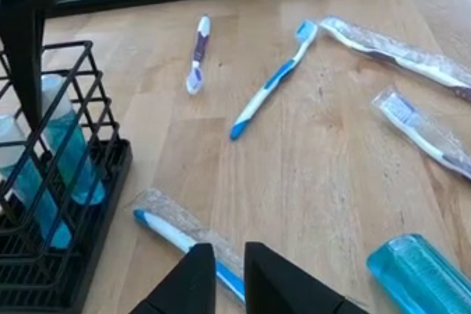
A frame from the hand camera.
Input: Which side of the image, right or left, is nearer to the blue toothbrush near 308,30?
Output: Right
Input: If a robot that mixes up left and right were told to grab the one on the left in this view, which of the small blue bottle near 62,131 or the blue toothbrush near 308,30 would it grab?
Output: The blue toothbrush
